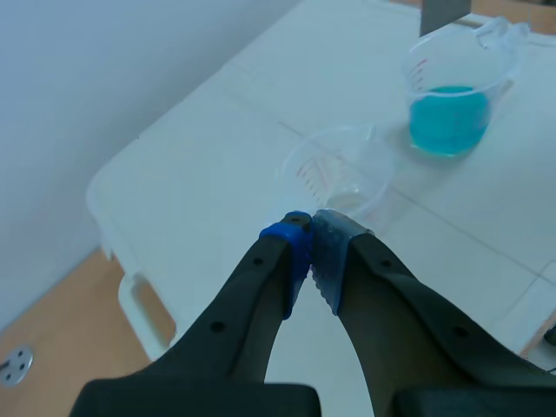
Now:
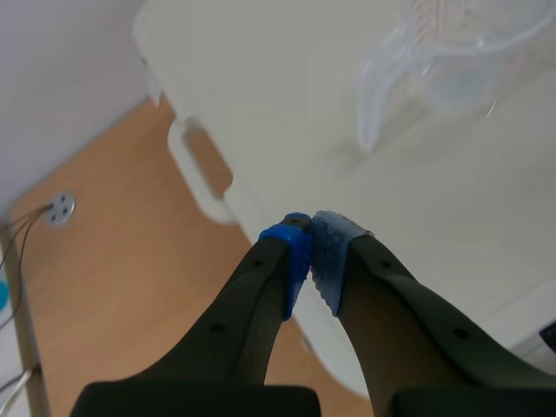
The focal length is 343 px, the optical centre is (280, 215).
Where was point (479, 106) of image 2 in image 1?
hidden
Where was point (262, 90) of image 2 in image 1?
[198, 243]
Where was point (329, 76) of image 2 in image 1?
[252, 226]
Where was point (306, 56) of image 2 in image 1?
[232, 210]
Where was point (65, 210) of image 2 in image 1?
[22, 366]
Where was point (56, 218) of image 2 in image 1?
[11, 376]
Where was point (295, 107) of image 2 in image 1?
[226, 255]
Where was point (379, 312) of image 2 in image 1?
on the gripper
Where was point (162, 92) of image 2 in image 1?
[112, 251]
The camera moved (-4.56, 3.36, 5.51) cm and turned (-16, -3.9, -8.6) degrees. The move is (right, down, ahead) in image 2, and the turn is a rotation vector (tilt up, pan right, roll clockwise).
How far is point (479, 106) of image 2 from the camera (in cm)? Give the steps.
In image 1: hidden, so can't triangulate
Depth by eye ≈ 26.7 cm
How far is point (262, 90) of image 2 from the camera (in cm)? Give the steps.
In image 1: (198, 243)
Lens distortion: small
Corrected for the turn = (198, 243) rotated by (16, 3.9, 8.6) degrees = (225, 136)
Disparity in y = 136 - 90 = 46 px
Pixels from centre = 136 - 215 = -79 px
Depth = (focal length · move down - pixels from centre · move ahead) / disparity = (343 · 3.36 - (-79) · 5.51) / 46 = (1152.48 - (-435.29)) / 46 = 1587.77 / 46 = 34.5 cm
